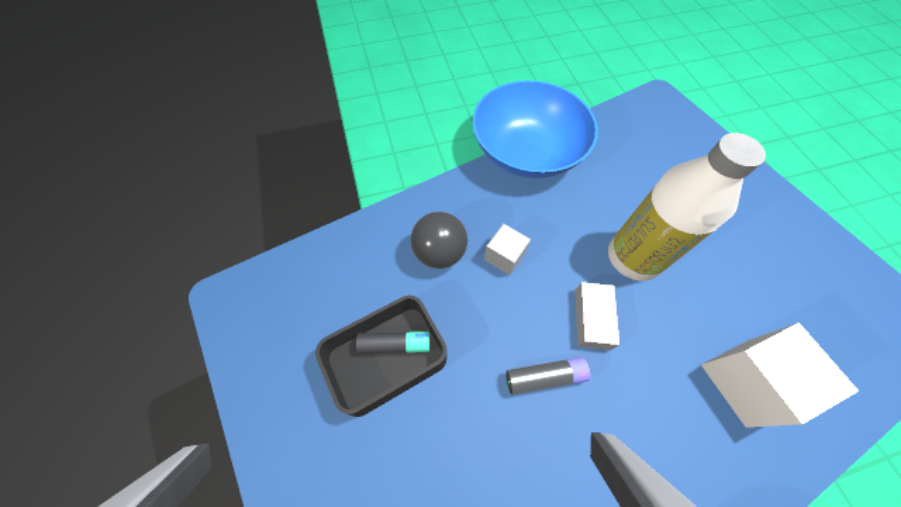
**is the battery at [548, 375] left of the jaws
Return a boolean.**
false

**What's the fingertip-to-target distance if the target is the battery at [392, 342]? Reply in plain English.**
The fingertips are 24.4 cm from the battery at [392, 342].

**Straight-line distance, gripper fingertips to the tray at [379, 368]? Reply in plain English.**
I estimate 25.8 cm.

